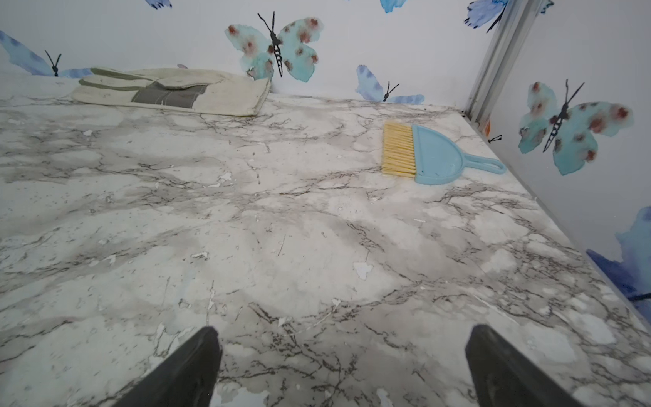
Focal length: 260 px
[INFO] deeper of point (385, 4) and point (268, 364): Point (385, 4)
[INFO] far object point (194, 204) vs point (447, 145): Point (447, 145)
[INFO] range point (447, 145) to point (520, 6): 24 centimeters
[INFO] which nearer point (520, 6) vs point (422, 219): Point (422, 219)
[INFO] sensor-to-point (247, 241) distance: 22 centimeters
